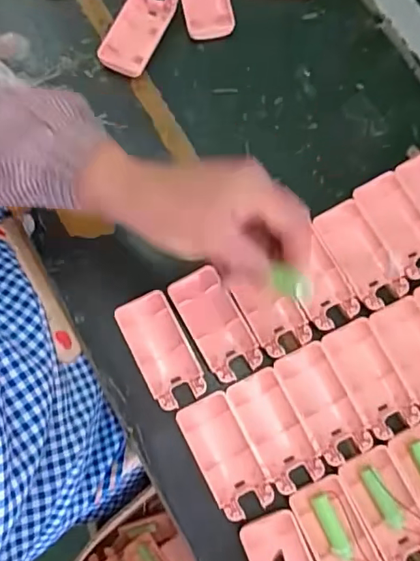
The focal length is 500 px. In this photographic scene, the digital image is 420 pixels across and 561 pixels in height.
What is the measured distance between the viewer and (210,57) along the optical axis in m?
0.496

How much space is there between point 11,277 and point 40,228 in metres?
0.080

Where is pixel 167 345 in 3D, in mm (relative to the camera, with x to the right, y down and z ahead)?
(-36, 55, 416)

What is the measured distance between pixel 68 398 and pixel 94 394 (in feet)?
0.094

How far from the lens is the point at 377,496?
1.295 ft

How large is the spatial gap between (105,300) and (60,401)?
0.114 m

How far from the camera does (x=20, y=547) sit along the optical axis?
34.4cm

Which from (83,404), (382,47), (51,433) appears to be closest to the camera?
(51,433)

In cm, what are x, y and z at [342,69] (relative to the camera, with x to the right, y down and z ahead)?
(12.7, -20.2, 50.0)

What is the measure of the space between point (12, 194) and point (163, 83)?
0.746 ft

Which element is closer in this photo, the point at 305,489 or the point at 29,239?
the point at 305,489

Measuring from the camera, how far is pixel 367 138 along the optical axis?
48.6 centimetres

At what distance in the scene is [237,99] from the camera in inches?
19.12

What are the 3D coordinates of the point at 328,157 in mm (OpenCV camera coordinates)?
(109, -114, 478)

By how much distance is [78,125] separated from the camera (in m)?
0.303

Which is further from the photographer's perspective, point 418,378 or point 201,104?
point 201,104

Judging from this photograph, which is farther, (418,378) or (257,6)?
(257,6)

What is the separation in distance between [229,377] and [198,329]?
4.8cm

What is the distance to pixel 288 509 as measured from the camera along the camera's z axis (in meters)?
0.384

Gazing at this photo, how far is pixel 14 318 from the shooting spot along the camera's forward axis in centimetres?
35.4

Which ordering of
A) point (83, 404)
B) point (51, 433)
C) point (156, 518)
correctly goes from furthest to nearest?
point (156, 518) > point (83, 404) > point (51, 433)

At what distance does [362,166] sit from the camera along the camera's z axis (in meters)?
0.478

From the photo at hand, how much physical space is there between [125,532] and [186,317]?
49.3cm
